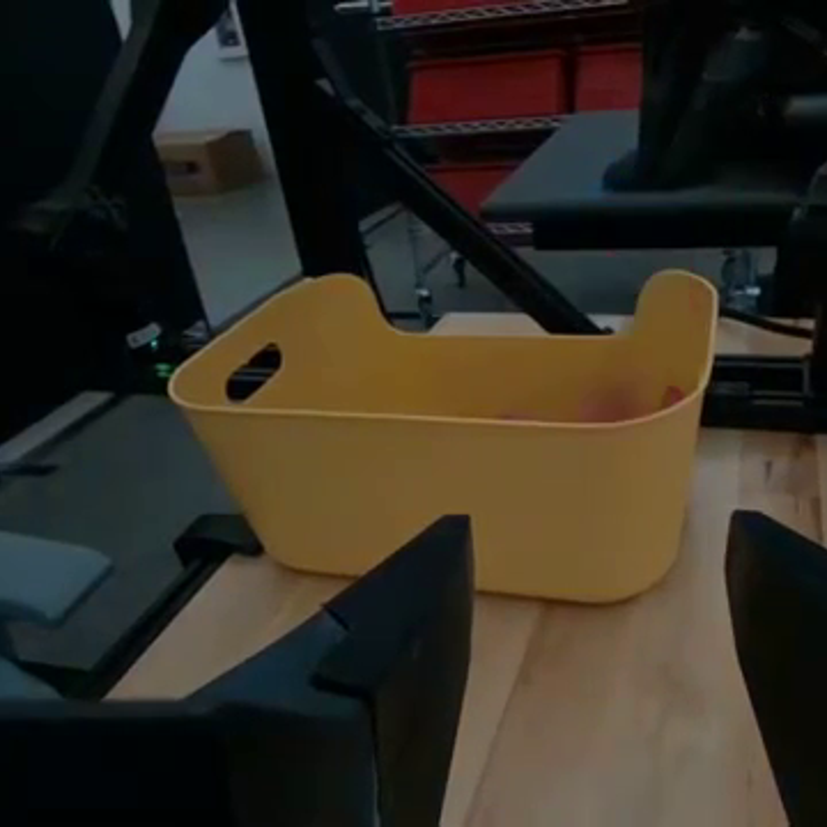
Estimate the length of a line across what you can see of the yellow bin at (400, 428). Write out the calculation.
Actual size ≈ 23.8 cm
Edge pixels: (198, 436), (694, 436)
Apparent size = 694 - 198 = 496 px
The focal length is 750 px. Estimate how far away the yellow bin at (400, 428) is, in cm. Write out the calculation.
Depth = focal length × actual size / apparent size = 750 × 23.8 / 496 = 36.0 cm
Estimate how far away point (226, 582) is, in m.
0.428
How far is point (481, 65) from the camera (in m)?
2.270
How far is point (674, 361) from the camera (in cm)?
45.6
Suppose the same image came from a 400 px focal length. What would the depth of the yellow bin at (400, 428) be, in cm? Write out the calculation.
Depth = focal length × actual size / apparent size = 400 × 23.8 / 496 = 19.2 cm
